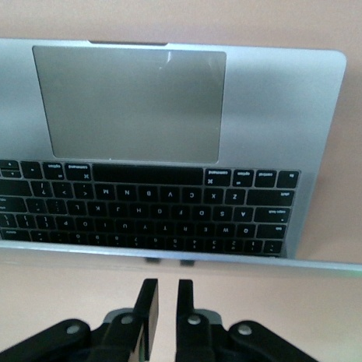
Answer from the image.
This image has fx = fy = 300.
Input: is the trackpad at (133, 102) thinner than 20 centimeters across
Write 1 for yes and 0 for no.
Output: 1
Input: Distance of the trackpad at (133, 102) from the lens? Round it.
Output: 0.23 meters
